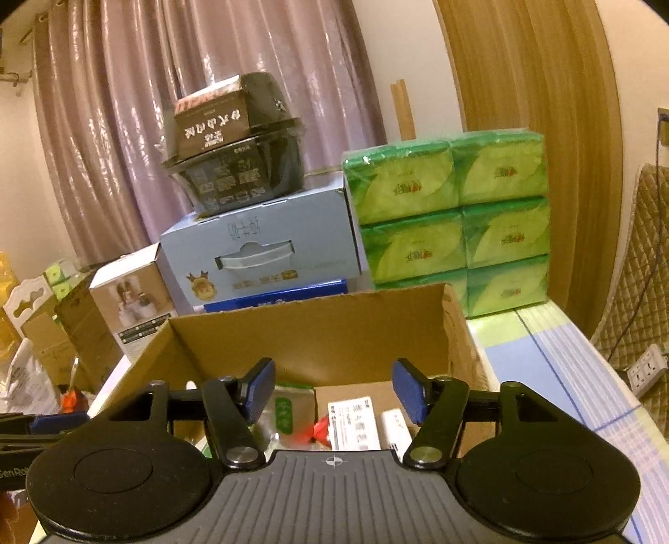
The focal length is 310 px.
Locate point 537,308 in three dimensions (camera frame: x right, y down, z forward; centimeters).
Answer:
(30.5, 3.0, 39.8)

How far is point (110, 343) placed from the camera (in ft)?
3.413

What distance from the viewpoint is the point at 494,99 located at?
460 mm

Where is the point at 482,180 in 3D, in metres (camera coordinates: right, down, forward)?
(0.179, -0.131, 0.332)

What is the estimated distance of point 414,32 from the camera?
518mm

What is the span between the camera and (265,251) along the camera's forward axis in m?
0.404

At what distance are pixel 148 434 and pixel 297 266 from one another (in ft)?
1.192

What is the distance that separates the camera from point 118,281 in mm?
401

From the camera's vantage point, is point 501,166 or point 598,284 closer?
point 501,166

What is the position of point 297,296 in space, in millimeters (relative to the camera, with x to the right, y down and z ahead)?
(-52, 11, 435)

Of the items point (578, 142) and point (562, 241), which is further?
point (562, 241)

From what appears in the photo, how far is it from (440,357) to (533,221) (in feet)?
0.713

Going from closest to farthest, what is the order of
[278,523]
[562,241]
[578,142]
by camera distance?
[278,523] < [578,142] < [562,241]

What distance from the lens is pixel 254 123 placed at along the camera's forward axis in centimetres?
32.7

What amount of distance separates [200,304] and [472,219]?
1.320 ft

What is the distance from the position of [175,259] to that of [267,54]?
1.146m

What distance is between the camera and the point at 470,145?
31.6cm

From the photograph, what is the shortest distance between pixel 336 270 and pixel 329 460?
36.5 cm

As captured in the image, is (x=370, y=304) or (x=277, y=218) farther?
(x=277, y=218)

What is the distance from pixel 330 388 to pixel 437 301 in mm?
171

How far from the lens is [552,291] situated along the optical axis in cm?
66.7

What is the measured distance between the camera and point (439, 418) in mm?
70

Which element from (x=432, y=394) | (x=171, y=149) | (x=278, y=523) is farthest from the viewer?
(x=171, y=149)
